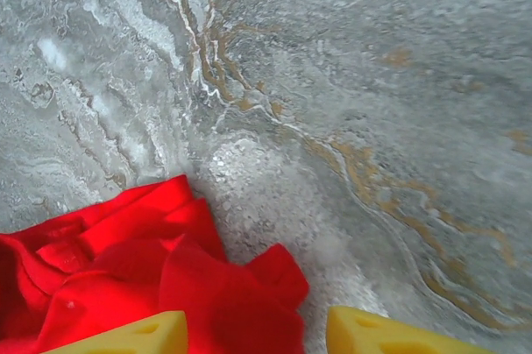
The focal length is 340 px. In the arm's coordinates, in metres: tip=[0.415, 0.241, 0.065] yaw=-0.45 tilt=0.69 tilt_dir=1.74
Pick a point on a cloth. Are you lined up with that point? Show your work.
Cloth: pixel (139, 255)
Where the gripper would land if lowered vertically: (294, 302)
Error right in the picture ≈ -0.060 m
Error up in the picture ≈ 0.016 m
Picture right, in the arm's axes = (cos(yaw), sin(yaw)) = (cos(-0.45), sin(-0.45)) = (0.900, -0.435)
Picture up, in the arm's axes = (-sin(yaw), cos(yaw)) = (0.435, 0.900)
Move = error right * picture right + error up * picture up = -0.060 * (0.900, -0.435) + 0.016 * (0.435, 0.900) = (-0.047, 0.041) m
Goal = tip + move = (0.415, 0.241) + (-0.047, 0.041) = (0.368, 0.282) m
Length of the move = sqrt((-0.047)^2 + 0.041^2) = 0.062 m
Lined up (within 0.02 m)? 0.062 >= 0.02, so no
